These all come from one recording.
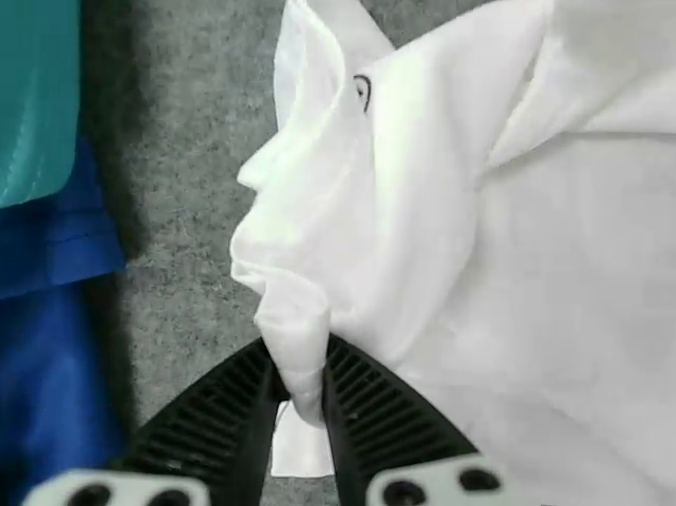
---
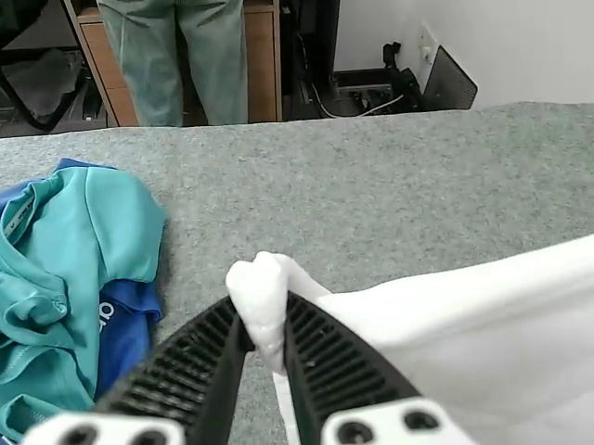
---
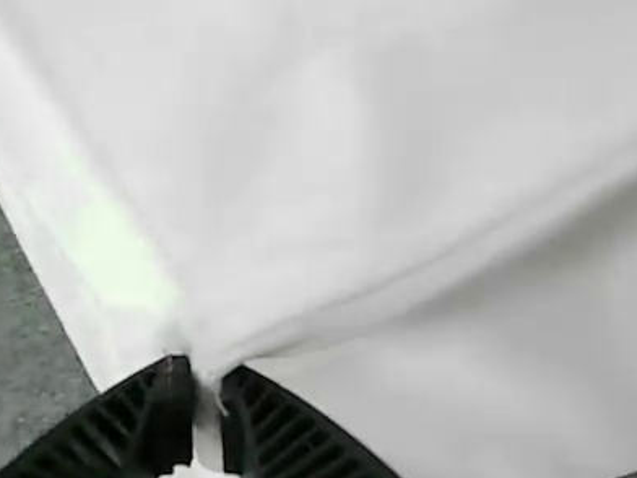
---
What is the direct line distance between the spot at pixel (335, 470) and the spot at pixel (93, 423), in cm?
3.5 cm.
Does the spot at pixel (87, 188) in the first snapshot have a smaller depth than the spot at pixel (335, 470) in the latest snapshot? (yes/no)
No.
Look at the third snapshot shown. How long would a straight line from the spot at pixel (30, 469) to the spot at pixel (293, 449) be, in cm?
3.6 cm.
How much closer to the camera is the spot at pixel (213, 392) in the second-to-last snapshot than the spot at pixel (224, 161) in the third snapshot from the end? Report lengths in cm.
5.1 cm.
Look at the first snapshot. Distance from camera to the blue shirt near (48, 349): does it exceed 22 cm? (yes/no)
No.
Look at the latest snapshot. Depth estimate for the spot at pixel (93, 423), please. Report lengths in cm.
10.4 cm.
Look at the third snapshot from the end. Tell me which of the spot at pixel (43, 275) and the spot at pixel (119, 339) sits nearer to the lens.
The spot at pixel (43, 275).
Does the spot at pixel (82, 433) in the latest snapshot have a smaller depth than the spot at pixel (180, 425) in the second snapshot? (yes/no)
No.
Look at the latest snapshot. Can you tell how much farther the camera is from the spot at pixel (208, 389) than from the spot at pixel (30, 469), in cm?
3.5 cm.
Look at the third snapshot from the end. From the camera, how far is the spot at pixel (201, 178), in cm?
14.0 cm.
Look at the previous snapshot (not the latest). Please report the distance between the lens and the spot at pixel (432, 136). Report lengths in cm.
55.9 cm.
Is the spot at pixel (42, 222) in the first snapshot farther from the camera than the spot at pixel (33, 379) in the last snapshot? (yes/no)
No.
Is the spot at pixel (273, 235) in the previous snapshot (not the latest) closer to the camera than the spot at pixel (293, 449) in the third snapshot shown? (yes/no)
No.
